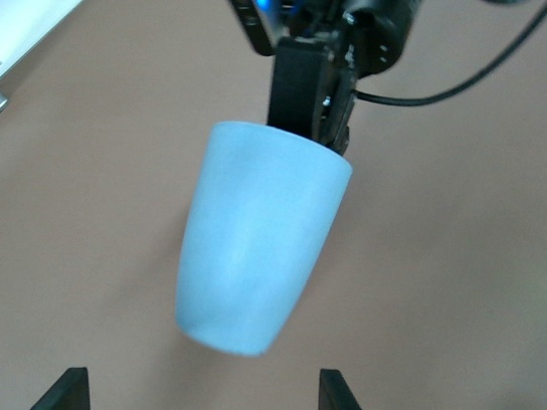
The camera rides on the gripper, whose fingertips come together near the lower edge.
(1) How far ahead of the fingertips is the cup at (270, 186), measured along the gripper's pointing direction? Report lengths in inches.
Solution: 3.7
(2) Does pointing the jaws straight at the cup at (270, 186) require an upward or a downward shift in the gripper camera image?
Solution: up
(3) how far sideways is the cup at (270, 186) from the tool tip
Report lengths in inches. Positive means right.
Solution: 1.5
